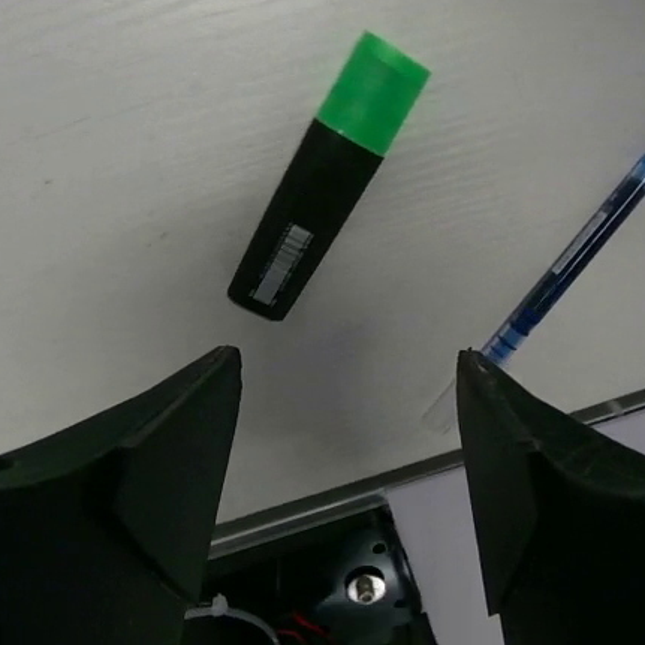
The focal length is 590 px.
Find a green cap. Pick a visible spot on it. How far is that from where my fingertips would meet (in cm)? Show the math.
Where the fingertips would meet: pixel (346, 362), depth ≈ 14.9 cm
Green cap: pixel (380, 81), depth ≈ 18.8 cm
Ahead = object depth - fingertip depth = 18.8 - 14.9 = 3.9 cm
Right of the fingertips ≈ 1.0 cm
Down from the fingertips ≈ -8.6 cm
Straight-line distance = √(ahead² + right² + down²) = √(3.9² + 1.0² + (-8.6)²) = 9.5 cm
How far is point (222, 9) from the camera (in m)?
0.188
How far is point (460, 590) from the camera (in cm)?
30.0
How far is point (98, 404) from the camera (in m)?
0.237
